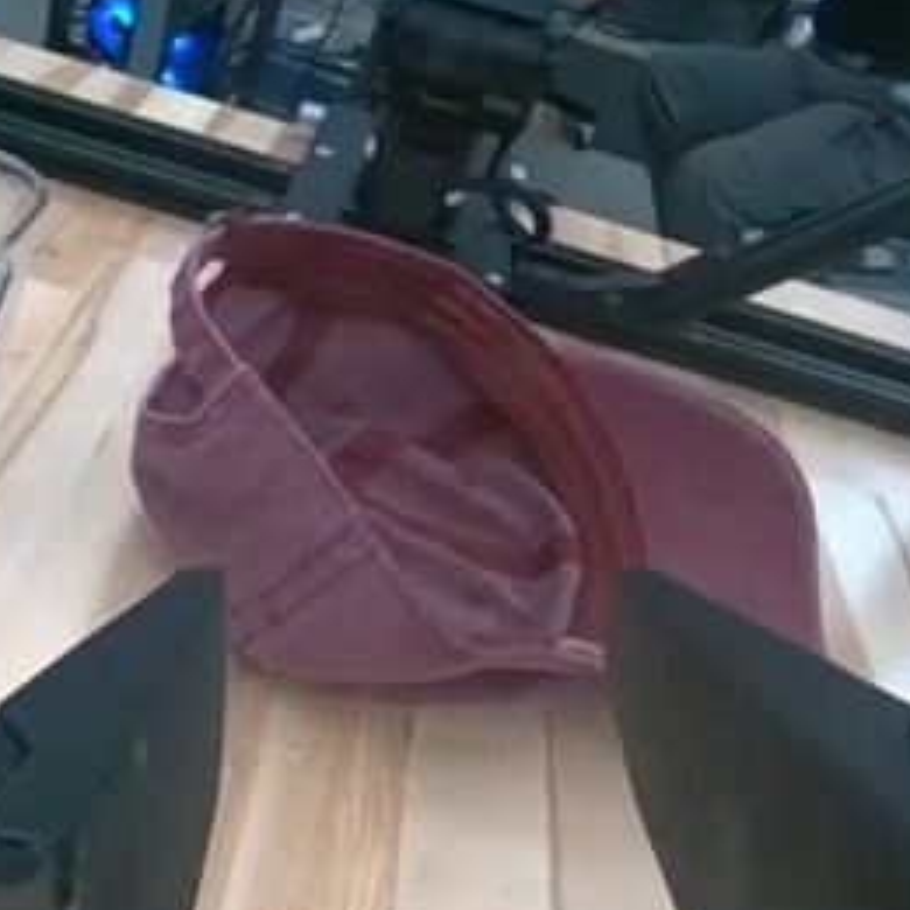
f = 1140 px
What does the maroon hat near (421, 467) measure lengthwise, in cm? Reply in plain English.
About 25.8 centimetres.

